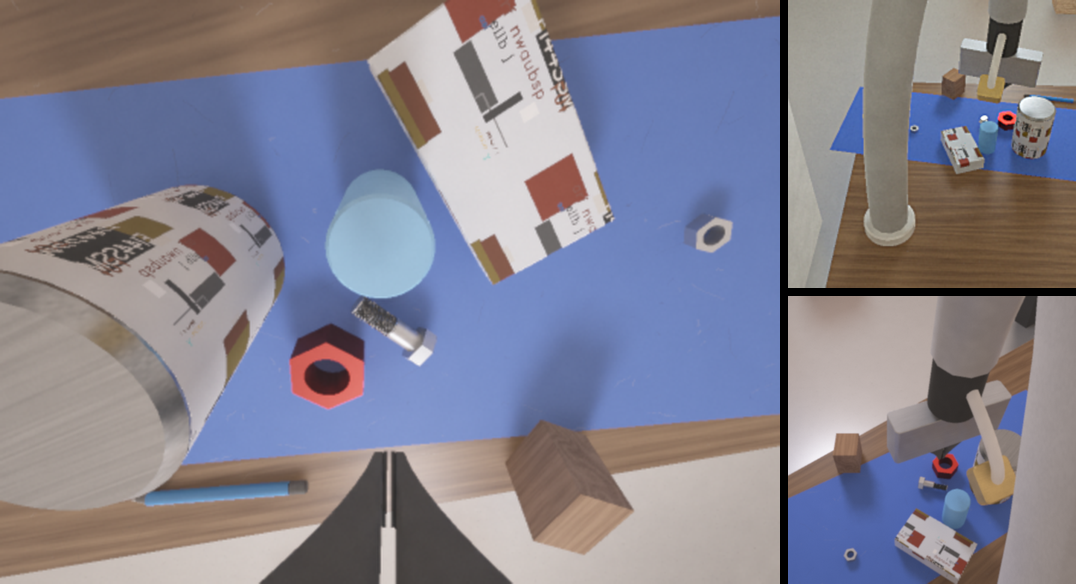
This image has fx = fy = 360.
The distance from the camera to the bolt at (x=396, y=330) comes out to 18.8 cm.
For the pen at (x=222, y=493) versus the spot at (x=497, y=505), closer to the camera is the pen at (x=222, y=493).
Out of the can at (x=125, y=340) and the box at (x=496, y=130), closest to the camera is the can.
In the comparison between the cylinder at (x=380, y=236) and the nut at (x=325, y=381), the closer to the camera is the cylinder.
The range from the camera to the block at (x=565, y=489) is 20.0 cm.
Going straight from the cylinder at (x=380, y=236) to the can at (x=125, y=340) covers 7.3 cm.
